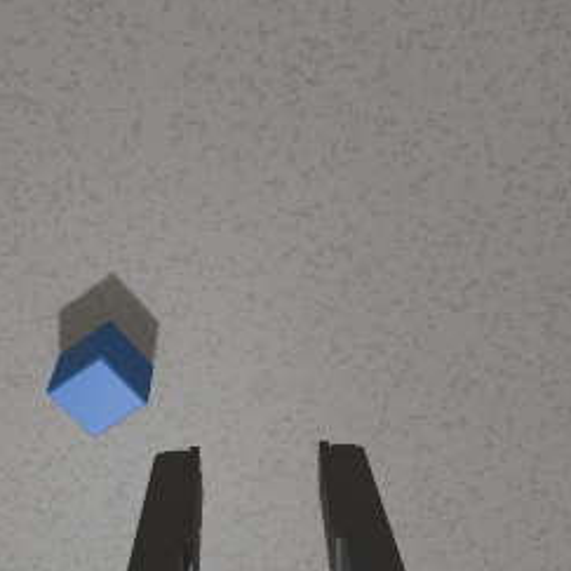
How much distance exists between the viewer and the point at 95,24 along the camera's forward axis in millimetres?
287

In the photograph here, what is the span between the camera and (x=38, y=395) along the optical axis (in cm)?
36.3

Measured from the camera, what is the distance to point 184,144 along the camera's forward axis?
312 mm

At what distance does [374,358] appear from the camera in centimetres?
36.7

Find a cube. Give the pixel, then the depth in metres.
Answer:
(102, 379), 0.325 metres

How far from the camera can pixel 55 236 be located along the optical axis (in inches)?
12.83

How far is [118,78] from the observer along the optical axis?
0.297 metres
